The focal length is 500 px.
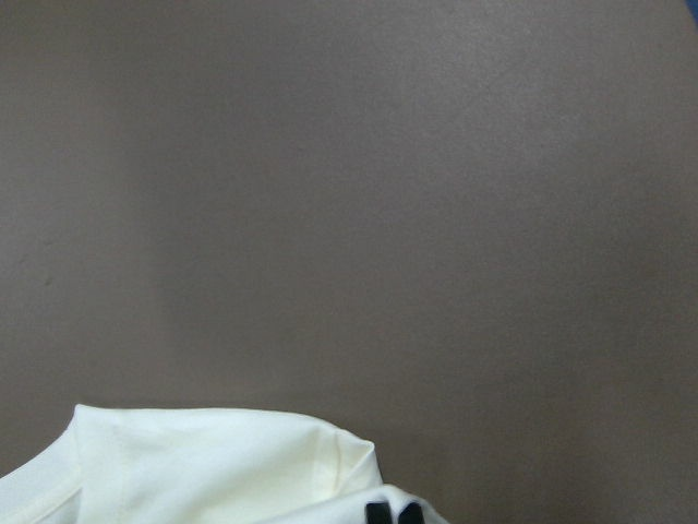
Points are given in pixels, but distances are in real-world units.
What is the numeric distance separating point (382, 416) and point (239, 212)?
0.116 meters

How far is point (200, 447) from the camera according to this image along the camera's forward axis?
231mm

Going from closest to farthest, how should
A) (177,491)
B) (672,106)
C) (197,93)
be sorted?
(672,106)
(177,491)
(197,93)

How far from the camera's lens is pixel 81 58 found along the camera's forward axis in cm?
27.6

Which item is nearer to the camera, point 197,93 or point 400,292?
point 400,292

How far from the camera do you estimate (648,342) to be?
7.72 inches

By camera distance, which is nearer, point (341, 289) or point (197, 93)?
point (341, 289)

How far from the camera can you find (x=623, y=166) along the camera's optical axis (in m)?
0.204

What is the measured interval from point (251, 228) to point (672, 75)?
191mm

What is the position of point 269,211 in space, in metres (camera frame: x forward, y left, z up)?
(0.240, 0.038, 0.023)

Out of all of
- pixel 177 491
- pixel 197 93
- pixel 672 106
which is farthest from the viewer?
pixel 197 93

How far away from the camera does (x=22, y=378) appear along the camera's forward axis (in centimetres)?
26.5

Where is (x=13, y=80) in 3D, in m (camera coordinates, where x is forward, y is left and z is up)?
(0.287, 0.192, 0.103)

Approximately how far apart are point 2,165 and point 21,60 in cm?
6.1

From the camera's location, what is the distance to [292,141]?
9.48 inches

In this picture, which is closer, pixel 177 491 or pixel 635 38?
pixel 635 38

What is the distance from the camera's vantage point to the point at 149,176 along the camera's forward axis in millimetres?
258

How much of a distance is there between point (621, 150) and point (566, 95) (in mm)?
32

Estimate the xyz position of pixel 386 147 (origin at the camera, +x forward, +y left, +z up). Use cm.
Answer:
(22.9, -1.6, 5.1)

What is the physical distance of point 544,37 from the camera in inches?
8.54

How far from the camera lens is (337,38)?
241mm

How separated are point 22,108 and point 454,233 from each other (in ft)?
0.819

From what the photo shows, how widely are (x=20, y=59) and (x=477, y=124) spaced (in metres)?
0.259
